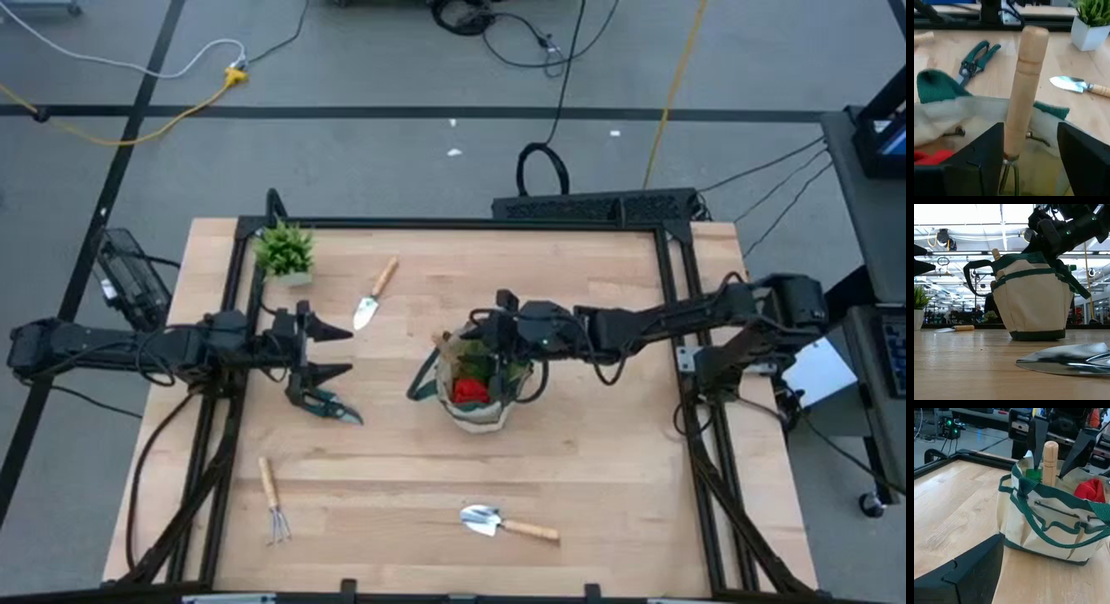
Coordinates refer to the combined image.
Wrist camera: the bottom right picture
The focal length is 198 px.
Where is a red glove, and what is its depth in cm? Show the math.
Location: (1090, 490)
Edge pixels: (1077, 487), (1104, 491)
Span in the image = sqrt((1104 - 1077)^2 + (491 - 487)^2) = 27 px
Physical span: about 4.2 cm
Depth = focal length * physical span / span in the image = 198 * 4.2 / 27 = 30.8 cm
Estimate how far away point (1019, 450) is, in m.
1.079
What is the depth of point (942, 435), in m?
4.373
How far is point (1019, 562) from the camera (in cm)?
32.4
